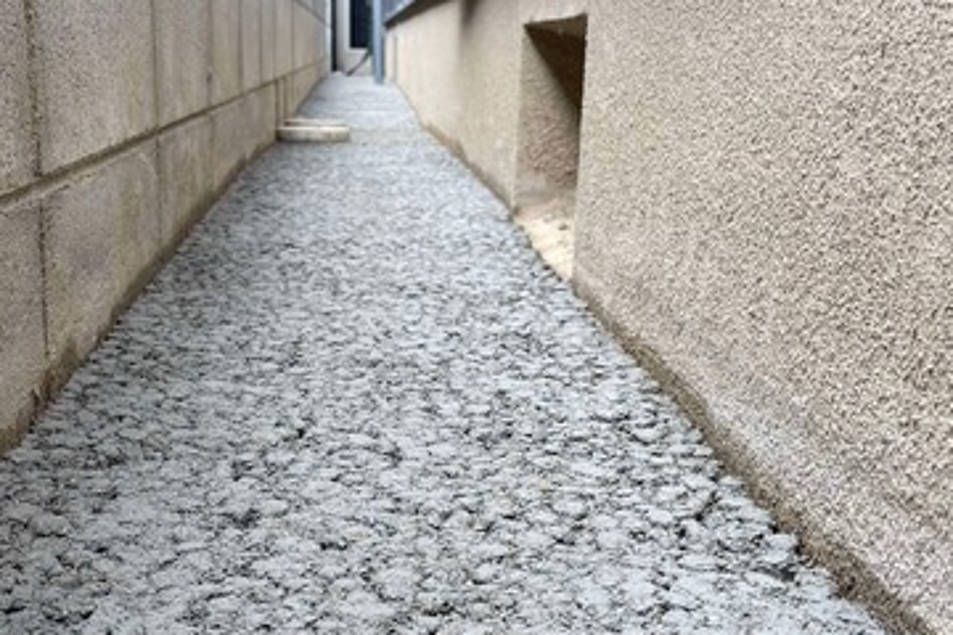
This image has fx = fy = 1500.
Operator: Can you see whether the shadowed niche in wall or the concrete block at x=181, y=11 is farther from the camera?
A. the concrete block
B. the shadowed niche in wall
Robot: B
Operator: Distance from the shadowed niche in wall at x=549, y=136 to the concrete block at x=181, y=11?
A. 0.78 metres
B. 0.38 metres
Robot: B
